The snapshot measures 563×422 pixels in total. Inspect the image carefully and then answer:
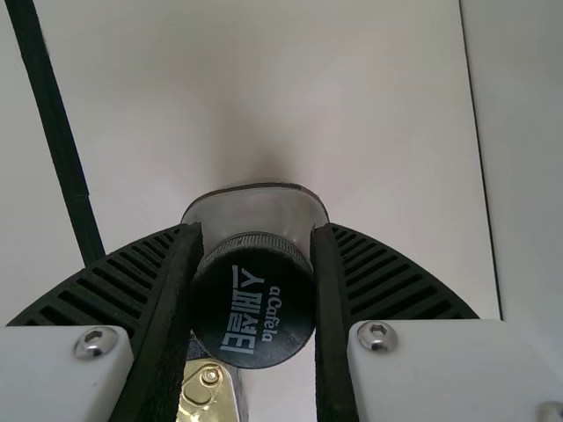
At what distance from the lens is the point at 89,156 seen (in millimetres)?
259

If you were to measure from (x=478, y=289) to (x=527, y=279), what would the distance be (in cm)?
3.6

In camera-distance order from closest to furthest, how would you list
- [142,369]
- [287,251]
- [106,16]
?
[142,369], [287,251], [106,16]

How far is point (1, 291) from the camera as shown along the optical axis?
0.895 ft

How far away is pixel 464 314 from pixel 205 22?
252 mm

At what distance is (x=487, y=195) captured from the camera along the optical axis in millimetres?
270

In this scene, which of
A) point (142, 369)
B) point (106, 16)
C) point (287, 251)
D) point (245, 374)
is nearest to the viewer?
point (142, 369)

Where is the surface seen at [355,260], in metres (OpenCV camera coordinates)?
(0.020, 0.014, 0.094)

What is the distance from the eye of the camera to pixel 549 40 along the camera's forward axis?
194mm

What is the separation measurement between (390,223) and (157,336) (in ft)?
0.75

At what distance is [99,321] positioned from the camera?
0.251ft

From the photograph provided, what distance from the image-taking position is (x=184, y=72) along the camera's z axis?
0.823 ft

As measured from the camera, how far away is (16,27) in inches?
9.63

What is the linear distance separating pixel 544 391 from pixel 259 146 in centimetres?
22.8

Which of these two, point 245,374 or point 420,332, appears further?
point 245,374

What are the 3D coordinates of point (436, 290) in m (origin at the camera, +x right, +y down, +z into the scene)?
(0.036, 0.019, 0.081)

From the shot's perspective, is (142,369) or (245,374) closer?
(142,369)

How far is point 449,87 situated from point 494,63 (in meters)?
0.03

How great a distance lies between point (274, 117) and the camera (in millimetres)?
257

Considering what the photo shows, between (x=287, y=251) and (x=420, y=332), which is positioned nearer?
(x=420, y=332)

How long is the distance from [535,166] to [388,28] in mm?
138

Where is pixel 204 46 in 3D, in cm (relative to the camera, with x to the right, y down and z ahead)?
(-5.6, -11.9, 24.8)

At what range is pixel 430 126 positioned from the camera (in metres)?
0.26
